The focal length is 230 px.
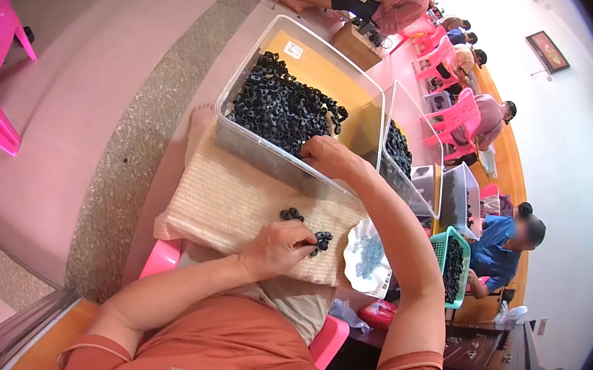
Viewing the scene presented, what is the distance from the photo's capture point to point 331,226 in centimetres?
51.0

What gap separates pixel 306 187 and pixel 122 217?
26.74 inches

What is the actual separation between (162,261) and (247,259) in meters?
0.150

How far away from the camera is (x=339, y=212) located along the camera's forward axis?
0.530 metres

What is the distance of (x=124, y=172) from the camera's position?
68.7 cm

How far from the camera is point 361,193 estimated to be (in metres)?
0.358

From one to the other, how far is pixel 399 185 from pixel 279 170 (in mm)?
301

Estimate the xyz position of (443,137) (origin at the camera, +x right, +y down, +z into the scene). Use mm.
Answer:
(1508, -490, 1966)

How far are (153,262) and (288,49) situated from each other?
0.607 metres

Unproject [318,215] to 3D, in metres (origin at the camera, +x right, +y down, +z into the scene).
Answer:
(0.049, 0.067, 0.499)

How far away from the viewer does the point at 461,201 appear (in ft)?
2.584

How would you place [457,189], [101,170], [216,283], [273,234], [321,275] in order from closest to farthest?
[216,283]
[273,234]
[321,275]
[101,170]
[457,189]

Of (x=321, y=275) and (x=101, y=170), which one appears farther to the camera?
(x=101, y=170)

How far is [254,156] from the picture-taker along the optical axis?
407 mm

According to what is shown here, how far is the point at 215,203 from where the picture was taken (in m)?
0.384

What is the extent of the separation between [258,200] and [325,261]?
0.202m

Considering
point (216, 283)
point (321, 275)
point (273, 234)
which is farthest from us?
point (321, 275)

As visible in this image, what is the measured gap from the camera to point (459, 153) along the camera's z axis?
206.4 cm

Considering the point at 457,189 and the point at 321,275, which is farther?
the point at 457,189

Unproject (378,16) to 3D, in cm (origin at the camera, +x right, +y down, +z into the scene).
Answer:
(70.0, -135.7, 140.4)

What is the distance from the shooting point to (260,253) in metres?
0.325

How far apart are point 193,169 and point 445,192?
3.361 feet

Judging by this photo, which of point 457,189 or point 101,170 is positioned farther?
point 457,189
